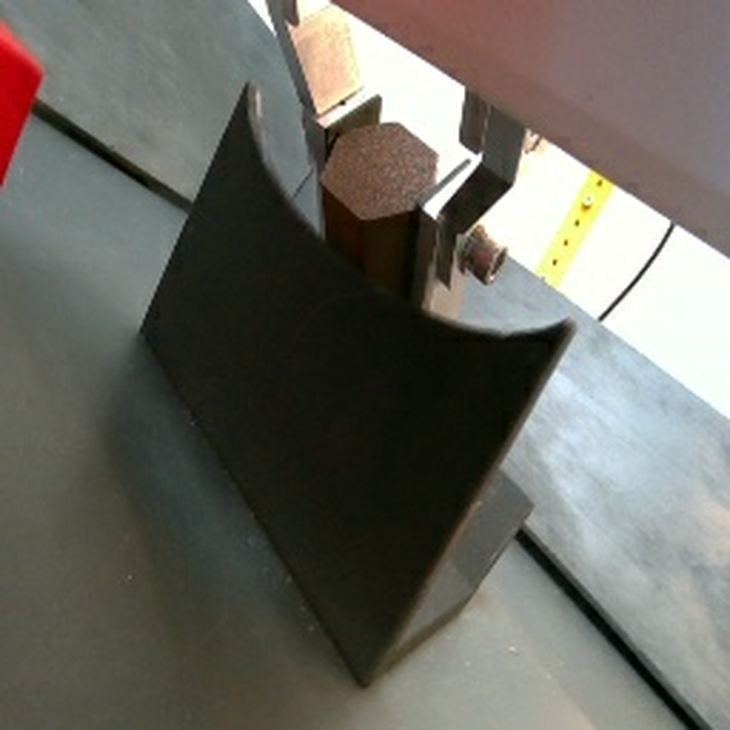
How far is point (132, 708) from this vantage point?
0.065 meters

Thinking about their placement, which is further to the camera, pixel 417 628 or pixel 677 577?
pixel 677 577

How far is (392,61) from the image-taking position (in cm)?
68.5

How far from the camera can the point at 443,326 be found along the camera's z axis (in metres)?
0.102

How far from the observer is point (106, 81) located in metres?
0.320

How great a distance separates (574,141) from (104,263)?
17.8 centimetres

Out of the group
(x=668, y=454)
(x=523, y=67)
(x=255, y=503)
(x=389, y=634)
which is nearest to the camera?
(x=523, y=67)

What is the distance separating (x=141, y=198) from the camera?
310 millimetres

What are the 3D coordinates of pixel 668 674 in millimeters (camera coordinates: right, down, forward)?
(176, 130, 250)

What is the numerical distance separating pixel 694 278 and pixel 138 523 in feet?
1.826

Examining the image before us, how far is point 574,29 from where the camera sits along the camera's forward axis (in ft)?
0.202

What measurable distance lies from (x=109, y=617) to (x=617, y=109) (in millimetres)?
97

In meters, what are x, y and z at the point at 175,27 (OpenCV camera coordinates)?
(-0.154, -0.218, 0.377)

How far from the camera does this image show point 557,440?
1.097ft

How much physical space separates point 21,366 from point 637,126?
0.414 ft

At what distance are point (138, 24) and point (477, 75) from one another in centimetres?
37.1

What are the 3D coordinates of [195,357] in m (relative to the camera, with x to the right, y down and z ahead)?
(-0.052, -0.003, 0.145)

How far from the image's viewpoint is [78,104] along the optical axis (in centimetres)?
30.1

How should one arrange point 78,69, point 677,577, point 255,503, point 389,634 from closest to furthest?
1. point 389,634
2. point 255,503
3. point 677,577
4. point 78,69

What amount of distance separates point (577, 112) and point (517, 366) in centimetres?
4.0

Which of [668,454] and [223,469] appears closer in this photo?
[223,469]

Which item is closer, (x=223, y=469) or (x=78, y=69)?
(x=223, y=469)

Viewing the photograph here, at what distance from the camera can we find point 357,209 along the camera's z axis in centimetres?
11.4
